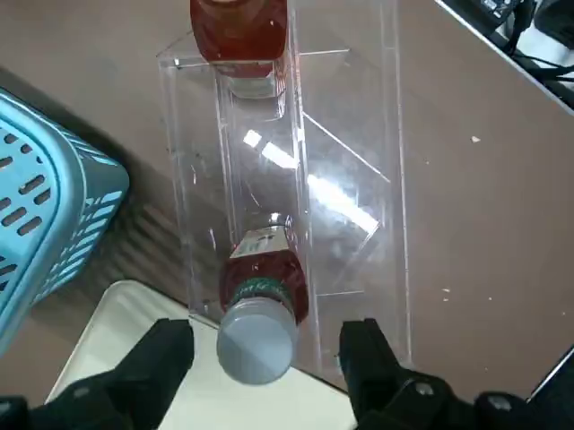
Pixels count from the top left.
The light blue basket at (63, 188) is the target. Which way does the white cap at (257, 329) have to move in the image to reach it, right or left?
Answer: Left
Is the white cap at (257, 329) under 1.9 centimetres across?
Answer: No
To get to the white cap at (257, 329), what vertical direction in the photo does the light blue basket at (63, 188) need to move in?
Answer: Down
In comparison to the light blue basket at (63, 188), how is the white cap at (257, 329) placed relative to the camera: farther or closer?
Answer: Closer
